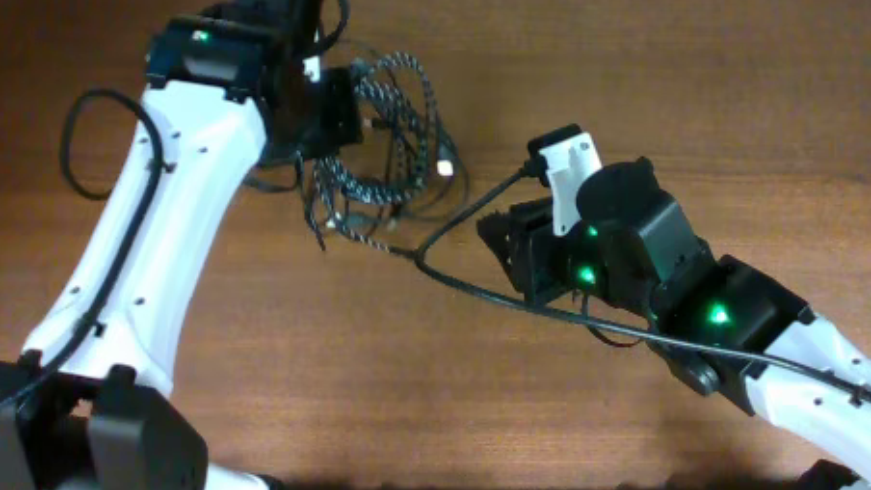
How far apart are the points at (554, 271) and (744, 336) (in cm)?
17.7
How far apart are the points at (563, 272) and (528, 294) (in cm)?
3.2
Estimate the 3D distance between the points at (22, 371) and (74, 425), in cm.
7.1
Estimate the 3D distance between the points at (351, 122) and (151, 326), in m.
0.295
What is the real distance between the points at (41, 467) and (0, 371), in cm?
6.7
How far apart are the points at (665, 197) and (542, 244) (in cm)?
13.8
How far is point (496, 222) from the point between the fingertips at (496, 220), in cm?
4.4
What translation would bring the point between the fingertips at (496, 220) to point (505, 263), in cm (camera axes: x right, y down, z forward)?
0.7, 3.1, -4.7
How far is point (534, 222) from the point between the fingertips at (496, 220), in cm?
8.7
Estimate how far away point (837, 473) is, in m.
0.690
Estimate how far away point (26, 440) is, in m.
0.452
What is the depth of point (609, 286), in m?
0.641
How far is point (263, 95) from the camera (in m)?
0.531
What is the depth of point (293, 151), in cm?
70.3
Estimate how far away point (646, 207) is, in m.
0.561
